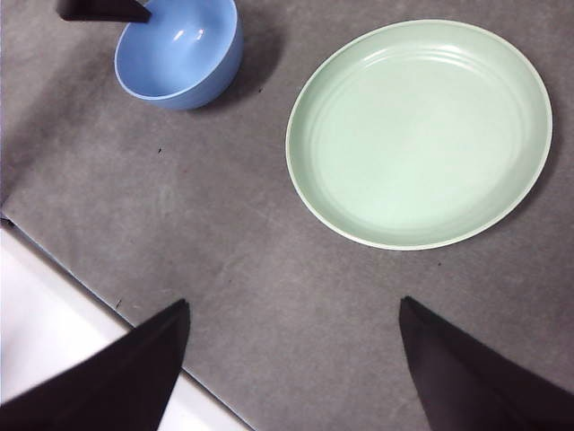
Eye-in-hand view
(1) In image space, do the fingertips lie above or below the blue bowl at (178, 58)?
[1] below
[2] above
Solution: [1]
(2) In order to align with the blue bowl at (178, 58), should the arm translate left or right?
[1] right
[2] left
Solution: [2]
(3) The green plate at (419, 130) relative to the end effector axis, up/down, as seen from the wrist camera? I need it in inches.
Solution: 0.6 inches up.
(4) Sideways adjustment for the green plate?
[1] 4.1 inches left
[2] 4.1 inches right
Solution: [2]
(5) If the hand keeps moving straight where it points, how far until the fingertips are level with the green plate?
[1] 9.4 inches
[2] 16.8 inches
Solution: [1]
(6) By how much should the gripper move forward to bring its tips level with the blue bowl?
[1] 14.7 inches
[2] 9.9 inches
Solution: [1]
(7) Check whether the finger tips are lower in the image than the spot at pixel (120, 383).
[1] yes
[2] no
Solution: [2]
